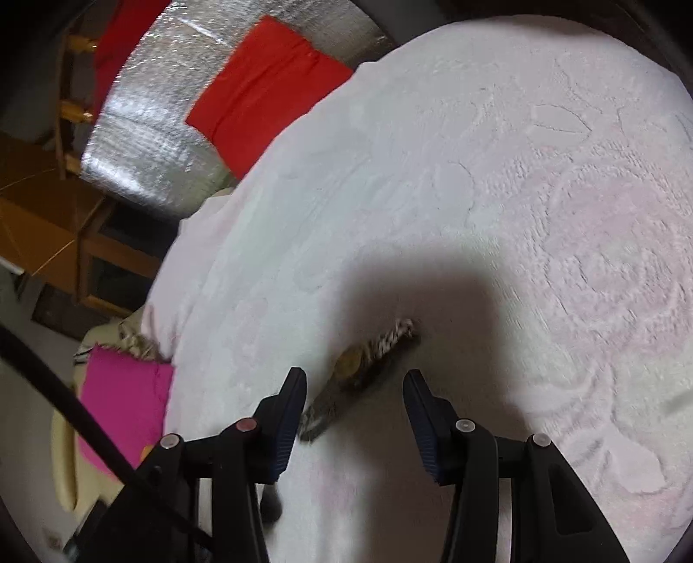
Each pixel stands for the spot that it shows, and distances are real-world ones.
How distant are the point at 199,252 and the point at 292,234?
34.0 centimetres

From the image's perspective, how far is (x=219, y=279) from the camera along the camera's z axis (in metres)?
0.391

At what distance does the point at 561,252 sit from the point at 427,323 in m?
0.080

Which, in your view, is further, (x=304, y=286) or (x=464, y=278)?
(x=304, y=286)

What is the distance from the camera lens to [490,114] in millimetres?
143

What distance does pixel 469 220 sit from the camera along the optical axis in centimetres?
13.6

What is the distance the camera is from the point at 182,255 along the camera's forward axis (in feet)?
1.672

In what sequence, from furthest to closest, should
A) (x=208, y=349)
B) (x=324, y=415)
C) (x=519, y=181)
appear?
(x=208, y=349)
(x=324, y=415)
(x=519, y=181)

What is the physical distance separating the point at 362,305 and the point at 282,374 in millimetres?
88

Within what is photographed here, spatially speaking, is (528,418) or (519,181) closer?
(528,418)

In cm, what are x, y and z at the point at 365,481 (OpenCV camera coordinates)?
(0.8, 9.9, 12.5)

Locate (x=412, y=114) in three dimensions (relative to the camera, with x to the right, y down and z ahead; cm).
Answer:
(5.9, -18.1, 20.1)

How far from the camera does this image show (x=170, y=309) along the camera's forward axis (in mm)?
539

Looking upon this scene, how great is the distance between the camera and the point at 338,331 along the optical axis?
174 millimetres

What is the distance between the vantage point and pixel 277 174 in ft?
1.234

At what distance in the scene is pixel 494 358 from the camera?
0.107m

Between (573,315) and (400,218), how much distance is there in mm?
122

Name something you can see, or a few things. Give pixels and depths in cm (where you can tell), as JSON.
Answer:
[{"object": "watch", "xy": [360, 377], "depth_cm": 14.2}, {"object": "magenta cloth", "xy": [121, 399]}]
